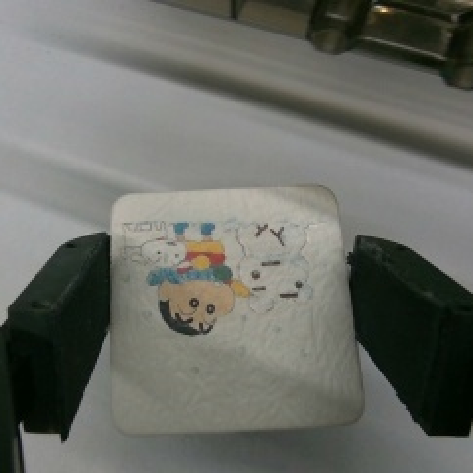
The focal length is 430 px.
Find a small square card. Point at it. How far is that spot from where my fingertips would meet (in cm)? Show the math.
Where the fingertips would meet: at (228, 260), depth ≈ 11.2 cm
Small square card: at (233, 351), depth ≈ 8.9 cm
Forward = object depth - fingertip depth = 8.9 - 11.2 = -2.3 cm
Right of the fingertips ≈ -0.1 cm
Down from the fingertips ≈ 1.8 cm
Distance = sqrt(forward^2 + right^2 + down^2) = sqrt((-2.3)^2 + (-0.1)^2 + 1.8^2) = 2.9 cm
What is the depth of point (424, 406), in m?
0.072
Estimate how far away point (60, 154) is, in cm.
16.7
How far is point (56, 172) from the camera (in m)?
0.164
